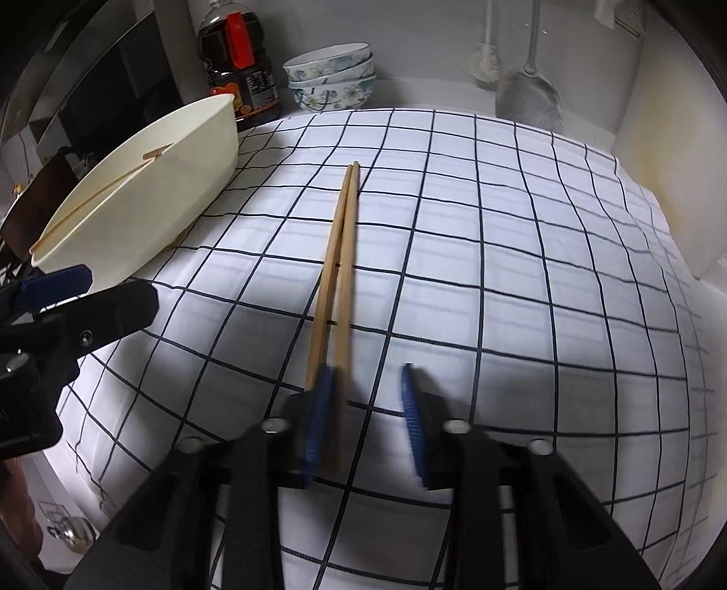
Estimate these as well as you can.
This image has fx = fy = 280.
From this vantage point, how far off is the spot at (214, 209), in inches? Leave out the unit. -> 8.5
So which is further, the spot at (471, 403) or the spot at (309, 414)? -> spot at (471, 403)
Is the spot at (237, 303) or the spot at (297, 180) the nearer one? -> spot at (237, 303)
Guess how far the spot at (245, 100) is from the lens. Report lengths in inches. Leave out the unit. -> 11.2
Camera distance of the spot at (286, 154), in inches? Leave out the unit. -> 10.1
